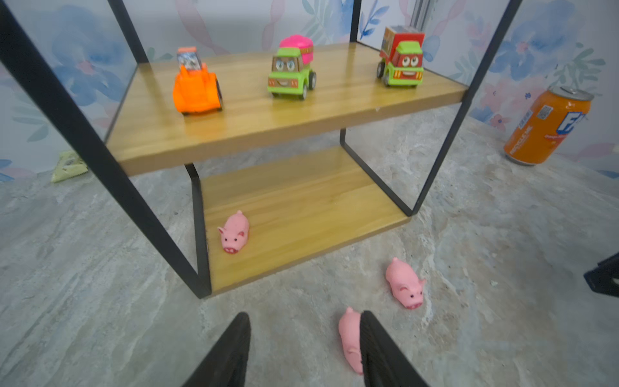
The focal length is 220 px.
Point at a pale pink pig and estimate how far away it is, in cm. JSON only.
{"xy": [407, 286], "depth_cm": 22.5}
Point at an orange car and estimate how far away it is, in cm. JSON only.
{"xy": [196, 93], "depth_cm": 15.0}
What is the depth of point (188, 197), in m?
0.354
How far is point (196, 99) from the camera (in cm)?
15.1
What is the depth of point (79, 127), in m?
0.103
